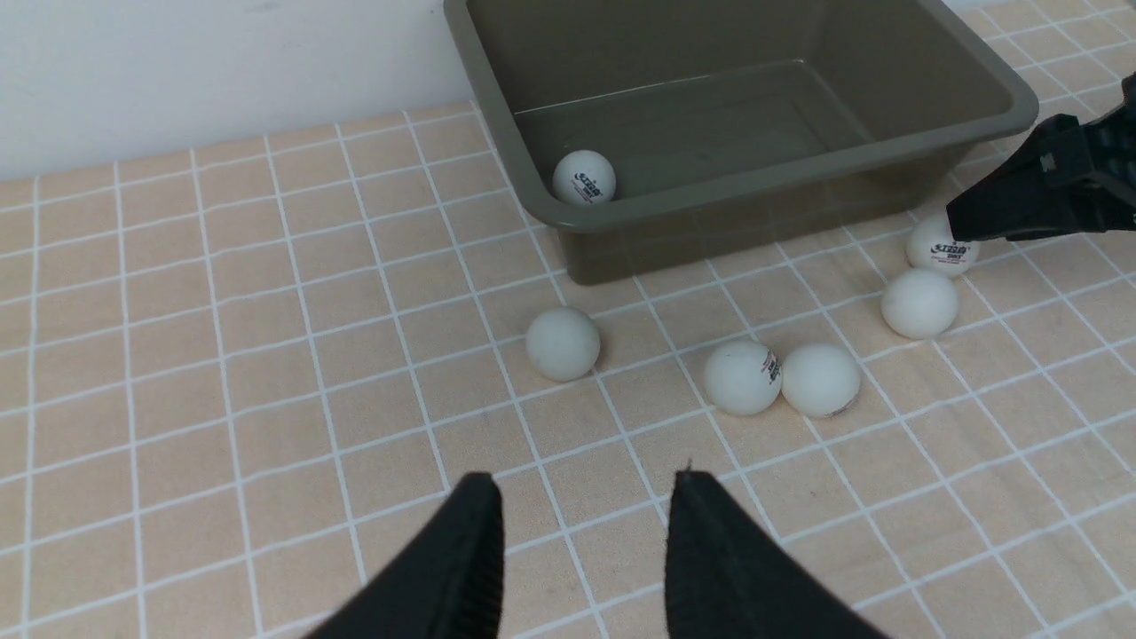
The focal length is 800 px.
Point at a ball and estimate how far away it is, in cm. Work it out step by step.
Location: (743, 369)
Edges: (705, 389), (780, 365)
Size in the image = sqrt((780 - 705)**2 + (389 - 365)**2) = 79 px
Actual size ~ 3.9 cm
Distance = focal length * actual size / size in the image = 800 * 3.9 / 79 = 39.5 cm
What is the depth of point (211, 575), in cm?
37.0
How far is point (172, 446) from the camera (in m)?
0.408
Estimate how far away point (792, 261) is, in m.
0.499
